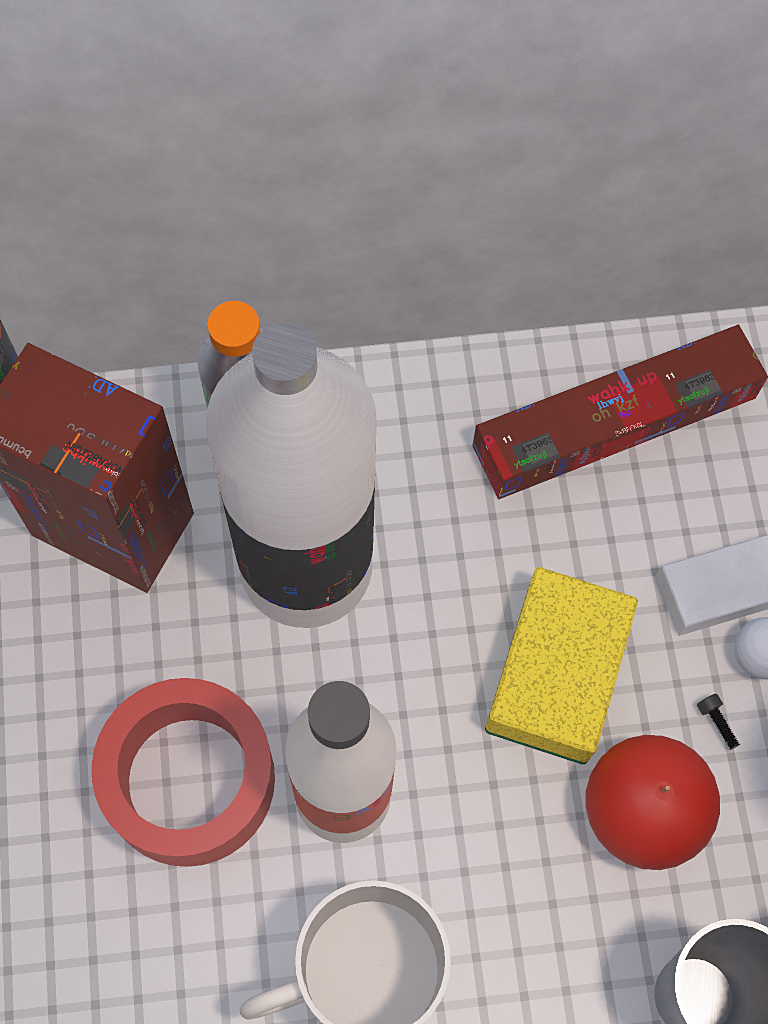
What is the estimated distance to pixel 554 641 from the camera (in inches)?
36.38

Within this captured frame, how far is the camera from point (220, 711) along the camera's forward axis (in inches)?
35.34

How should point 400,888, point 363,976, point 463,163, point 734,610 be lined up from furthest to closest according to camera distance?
point 463,163
point 734,610
point 363,976
point 400,888

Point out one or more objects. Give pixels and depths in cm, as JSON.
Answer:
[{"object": "sponge", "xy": [562, 666], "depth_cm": 91.8}, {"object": "bottle", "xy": [296, 476], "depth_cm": 73.9}]

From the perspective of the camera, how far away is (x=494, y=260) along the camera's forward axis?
52.34 inches

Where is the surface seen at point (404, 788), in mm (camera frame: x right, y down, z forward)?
(13, 174, 931)

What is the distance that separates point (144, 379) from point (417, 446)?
195 mm

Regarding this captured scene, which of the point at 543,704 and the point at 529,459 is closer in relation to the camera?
the point at 543,704

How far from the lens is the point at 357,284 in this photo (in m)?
1.34

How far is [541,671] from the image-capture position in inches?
36.11

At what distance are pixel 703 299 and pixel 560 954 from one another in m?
0.76

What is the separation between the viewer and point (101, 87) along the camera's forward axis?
1.04 meters

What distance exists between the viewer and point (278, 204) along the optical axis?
120.2 centimetres

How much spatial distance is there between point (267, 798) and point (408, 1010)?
150 millimetres

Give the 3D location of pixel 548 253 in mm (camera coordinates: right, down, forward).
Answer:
(147, -232, 1329)

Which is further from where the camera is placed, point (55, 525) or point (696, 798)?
point (55, 525)

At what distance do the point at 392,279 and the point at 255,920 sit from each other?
64.0 centimetres

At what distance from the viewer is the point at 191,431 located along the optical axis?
101.4cm
